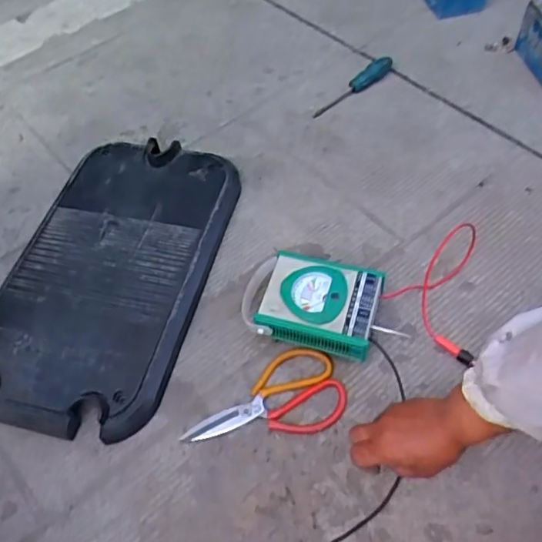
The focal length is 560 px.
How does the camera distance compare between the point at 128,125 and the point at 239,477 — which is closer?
the point at 239,477

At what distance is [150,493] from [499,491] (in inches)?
15.36

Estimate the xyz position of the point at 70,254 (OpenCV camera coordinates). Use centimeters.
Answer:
(-28.4, -2.3, 78.5)

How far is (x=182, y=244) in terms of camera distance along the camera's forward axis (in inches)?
31.16

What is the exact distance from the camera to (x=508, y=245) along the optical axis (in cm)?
80.7

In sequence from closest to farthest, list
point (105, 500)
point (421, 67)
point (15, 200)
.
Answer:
point (105, 500), point (15, 200), point (421, 67)

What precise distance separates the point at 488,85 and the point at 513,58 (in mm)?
99

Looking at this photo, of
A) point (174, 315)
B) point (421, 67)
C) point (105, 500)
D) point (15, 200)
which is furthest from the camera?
point (421, 67)

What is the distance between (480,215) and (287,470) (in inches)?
18.71

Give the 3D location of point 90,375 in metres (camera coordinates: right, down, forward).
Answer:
(-0.221, 0.127, 0.679)

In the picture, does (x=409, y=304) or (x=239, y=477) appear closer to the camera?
(x=239, y=477)

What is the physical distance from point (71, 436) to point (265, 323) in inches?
10.75

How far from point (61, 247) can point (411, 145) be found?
1.924 feet

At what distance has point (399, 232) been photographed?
827mm

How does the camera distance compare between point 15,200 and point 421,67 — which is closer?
point 15,200

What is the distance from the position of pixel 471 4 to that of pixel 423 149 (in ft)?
1.781

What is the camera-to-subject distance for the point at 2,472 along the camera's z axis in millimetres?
666

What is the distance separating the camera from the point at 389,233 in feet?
2.709

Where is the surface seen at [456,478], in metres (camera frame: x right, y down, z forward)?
(0.208, 0.233, 0.625)

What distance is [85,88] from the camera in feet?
3.655

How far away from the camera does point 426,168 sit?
91.9 cm

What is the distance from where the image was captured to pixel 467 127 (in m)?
0.965

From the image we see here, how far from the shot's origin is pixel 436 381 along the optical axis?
69.0cm
